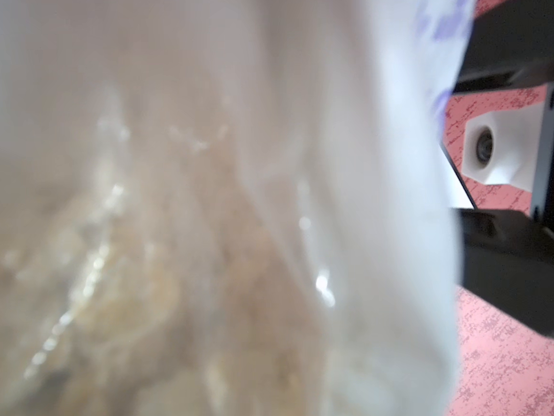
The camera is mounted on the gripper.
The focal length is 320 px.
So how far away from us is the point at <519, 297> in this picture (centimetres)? Approximately 9.1 centimetres.
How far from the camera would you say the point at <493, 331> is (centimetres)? Approximately 55.0 centimetres.
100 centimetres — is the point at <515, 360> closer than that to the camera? Yes.
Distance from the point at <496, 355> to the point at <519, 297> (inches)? Approximately 23.2 inches.
